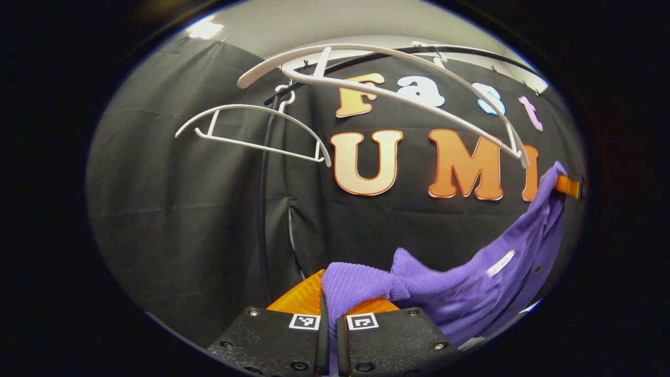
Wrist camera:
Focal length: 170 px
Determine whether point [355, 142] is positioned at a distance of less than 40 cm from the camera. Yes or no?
no
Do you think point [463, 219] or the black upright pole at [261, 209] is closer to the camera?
black upright pole at [261, 209]
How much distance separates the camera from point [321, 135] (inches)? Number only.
29.4
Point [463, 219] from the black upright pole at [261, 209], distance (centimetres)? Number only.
67.1
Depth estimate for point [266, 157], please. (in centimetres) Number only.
30.7
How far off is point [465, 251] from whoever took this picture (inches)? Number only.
18.9
